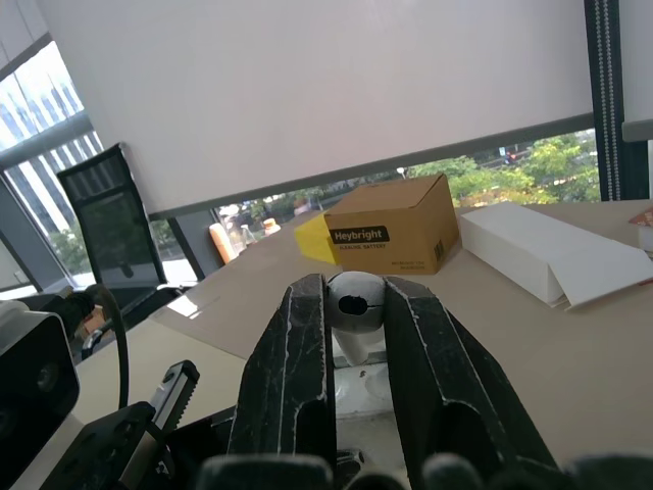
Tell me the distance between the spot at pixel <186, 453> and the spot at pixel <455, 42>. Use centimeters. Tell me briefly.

Around 73.5 centimeters.

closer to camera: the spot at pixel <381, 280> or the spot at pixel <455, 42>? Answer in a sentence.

Pretty sure it's the spot at pixel <381, 280>.

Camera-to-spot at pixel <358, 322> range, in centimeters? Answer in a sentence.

It's 9.3 centimeters away.

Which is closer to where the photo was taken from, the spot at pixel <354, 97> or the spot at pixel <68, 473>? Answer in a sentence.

The spot at pixel <68, 473> sits closer.

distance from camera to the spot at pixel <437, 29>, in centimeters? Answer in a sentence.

It's about 68.5 centimeters away.

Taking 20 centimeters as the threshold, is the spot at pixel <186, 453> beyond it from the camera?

no

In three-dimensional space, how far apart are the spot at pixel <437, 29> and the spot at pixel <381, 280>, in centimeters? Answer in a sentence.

I get 72.4 centimeters.

